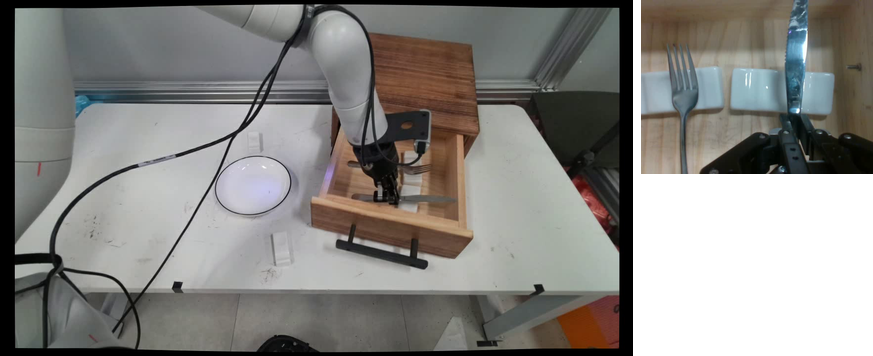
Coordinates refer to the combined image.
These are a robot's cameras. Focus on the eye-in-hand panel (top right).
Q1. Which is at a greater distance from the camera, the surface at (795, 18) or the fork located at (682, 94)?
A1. the fork located at (682, 94)

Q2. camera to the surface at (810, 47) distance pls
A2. around 25.5 centimeters

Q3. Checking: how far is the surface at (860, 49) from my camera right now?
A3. around 21.7 centimeters

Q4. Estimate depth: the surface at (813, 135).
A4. around 13.4 centimeters

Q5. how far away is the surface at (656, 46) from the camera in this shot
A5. around 25.3 centimeters

